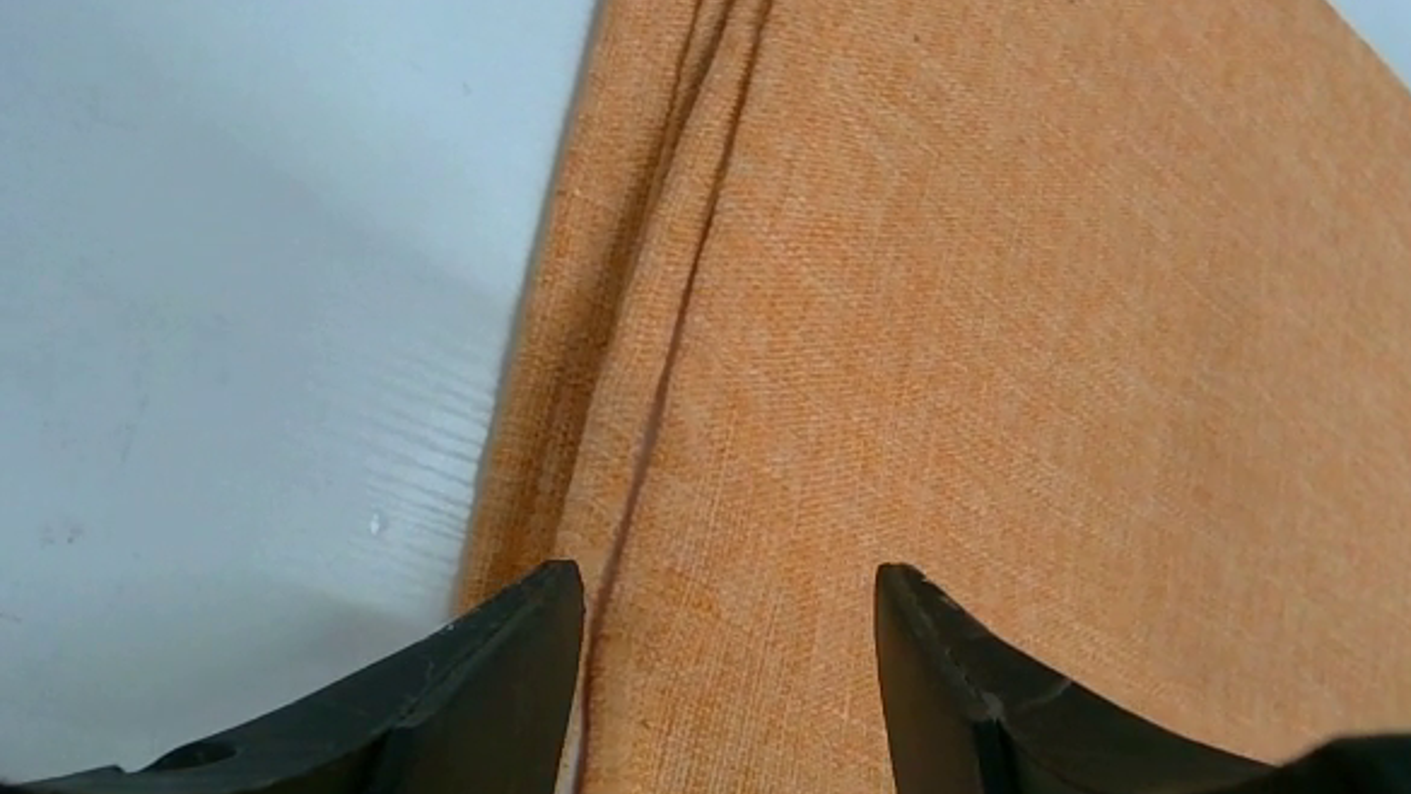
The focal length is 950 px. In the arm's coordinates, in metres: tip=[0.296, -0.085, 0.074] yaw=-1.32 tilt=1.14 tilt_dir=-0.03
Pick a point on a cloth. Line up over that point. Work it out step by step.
Cloth: pixel (1009, 249)
Spot straight below the gripper: (626, 598)
Error right in the picture ≈ 0.123 m
Error up in the picture ≈ 0.105 m
Picture right, in the arm's axes = (cos(yaw), sin(yaw)) = (cos(-1.32), sin(-1.32)) = (0.248, -0.969)
Picture up, in the arm's axes = (-sin(yaw), cos(yaw)) = (0.969, 0.248)
Move = error right · picture right + error up · picture up = 0.123 · (0.248, -0.969) + 0.105 · (0.969, 0.248) = (0.132, -0.093) m
New position = tip + move = (0.296, -0.085) + (0.132, -0.093) = (0.428, -0.178) m
Distance to move = √(0.132² + (-0.093)²) = 0.161 m
Lined up to begin with (within 0.02 m)? 0.161 ≥ 0.02, so no
